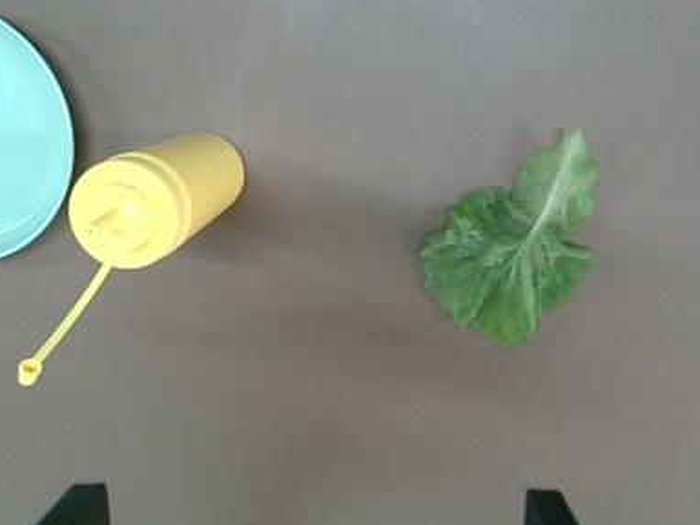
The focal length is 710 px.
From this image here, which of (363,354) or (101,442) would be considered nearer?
(363,354)

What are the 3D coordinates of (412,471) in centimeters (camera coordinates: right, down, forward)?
(5.3, 17.7, 60.1)

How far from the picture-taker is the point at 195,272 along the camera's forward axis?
570 mm

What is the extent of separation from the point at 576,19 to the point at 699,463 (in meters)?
0.373

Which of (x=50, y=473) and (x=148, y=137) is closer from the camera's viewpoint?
(x=148, y=137)

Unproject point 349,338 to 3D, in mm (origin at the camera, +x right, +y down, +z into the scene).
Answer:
(-1, 61, 574)

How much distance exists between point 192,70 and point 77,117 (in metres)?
0.099

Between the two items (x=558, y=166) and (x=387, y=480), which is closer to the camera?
(x=558, y=166)

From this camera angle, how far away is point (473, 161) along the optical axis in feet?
1.732

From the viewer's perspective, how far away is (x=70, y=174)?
1.771 ft

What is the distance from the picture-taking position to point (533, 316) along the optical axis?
1.766ft

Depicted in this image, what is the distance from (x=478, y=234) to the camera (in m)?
0.527

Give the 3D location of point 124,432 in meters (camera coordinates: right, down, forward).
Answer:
(-0.194, 0.147, 0.615)

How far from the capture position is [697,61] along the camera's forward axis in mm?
494

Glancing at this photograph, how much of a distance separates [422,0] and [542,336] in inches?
10.77

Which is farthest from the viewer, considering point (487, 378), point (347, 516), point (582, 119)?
point (347, 516)

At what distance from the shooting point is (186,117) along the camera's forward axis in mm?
537

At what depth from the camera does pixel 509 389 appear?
0.574m

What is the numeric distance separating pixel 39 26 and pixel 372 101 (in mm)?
256

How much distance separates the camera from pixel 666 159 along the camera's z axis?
0.515 m

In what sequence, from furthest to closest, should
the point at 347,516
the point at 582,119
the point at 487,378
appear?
the point at 347,516, the point at 487,378, the point at 582,119

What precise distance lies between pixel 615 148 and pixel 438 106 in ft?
0.443

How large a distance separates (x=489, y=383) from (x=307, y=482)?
17.9 cm
